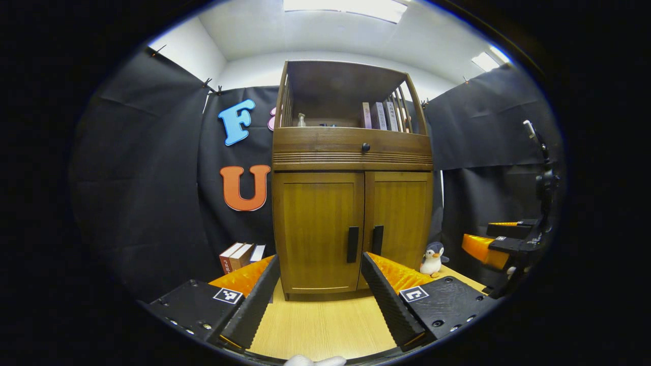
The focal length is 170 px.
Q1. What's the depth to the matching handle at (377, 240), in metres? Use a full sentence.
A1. Relative to the camera, the matching handle at (377, 240) sits at a depth of 0.489 m.

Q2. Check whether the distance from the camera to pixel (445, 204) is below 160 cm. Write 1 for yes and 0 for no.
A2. 1

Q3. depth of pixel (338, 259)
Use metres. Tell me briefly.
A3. The range from the camera to pixel (338, 259) is 0.497 m.

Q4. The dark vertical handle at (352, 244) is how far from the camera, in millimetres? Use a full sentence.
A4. From where the picture was taken, the dark vertical handle at (352, 244) is about 466 mm away.

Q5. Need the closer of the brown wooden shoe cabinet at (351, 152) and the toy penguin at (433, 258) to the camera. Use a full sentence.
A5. In the depth comparison of the brown wooden shoe cabinet at (351, 152) and the toy penguin at (433, 258), the closer one is the brown wooden shoe cabinet.

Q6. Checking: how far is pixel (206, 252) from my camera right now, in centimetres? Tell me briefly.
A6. The depth of pixel (206, 252) is 76.4 cm.

